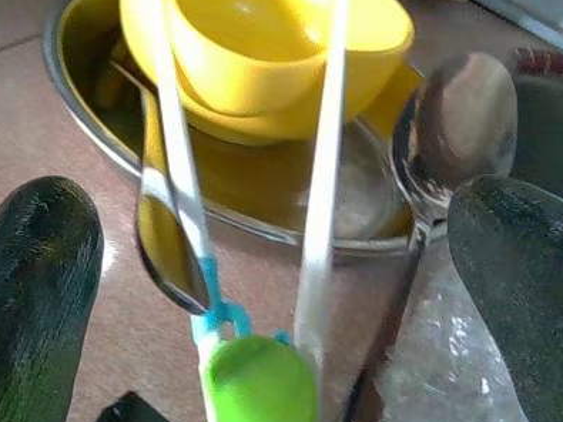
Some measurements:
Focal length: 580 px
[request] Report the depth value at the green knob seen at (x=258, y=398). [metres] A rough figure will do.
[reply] 0.13 metres.
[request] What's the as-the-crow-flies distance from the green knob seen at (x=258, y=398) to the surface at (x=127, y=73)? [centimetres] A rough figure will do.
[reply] 13 centimetres.
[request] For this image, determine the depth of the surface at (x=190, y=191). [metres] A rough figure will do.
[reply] 0.15 metres.
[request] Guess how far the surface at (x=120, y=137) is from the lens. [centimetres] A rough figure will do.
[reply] 18 centimetres.
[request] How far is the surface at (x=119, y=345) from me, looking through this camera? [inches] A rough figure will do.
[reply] 6 inches.
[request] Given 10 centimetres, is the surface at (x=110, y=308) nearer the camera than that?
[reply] No.
